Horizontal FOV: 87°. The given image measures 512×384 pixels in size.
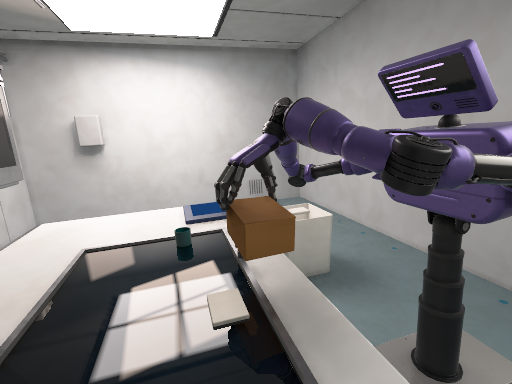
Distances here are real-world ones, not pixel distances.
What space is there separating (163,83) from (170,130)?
81.1 centimetres

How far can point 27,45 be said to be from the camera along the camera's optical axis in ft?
13.42

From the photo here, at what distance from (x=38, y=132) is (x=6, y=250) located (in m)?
3.94

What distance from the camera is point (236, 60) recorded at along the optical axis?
5.01 m

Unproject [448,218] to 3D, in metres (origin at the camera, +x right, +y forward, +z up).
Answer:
(0.783, 1.091, -0.108)

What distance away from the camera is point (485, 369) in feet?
4.01

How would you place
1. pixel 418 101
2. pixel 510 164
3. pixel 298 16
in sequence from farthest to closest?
pixel 298 16
pixel 418 101
pixel 510 164

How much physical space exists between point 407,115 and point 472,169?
61.8 cm

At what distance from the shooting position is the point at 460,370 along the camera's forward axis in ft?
4.00

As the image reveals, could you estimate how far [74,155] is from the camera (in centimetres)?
453.6

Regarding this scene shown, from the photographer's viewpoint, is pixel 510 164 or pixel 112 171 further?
pixel 112 171

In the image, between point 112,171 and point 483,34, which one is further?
point 112,171

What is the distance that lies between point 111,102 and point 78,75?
1.966ft

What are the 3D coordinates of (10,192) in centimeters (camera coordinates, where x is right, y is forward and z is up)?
(-363.6, 397.1, -0.7)

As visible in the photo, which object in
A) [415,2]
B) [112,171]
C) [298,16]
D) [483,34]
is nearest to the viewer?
[483,34]

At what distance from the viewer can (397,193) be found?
1209 millimetres

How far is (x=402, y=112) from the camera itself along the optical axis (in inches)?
44.28

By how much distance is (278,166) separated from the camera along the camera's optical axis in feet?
18.54

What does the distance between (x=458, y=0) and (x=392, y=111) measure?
3.679ft

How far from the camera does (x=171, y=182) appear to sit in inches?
199.93

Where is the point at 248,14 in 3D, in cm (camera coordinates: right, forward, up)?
(-10.2, 366.0, 242.3)

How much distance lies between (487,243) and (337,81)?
2.93 m

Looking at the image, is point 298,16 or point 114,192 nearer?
point 298,16
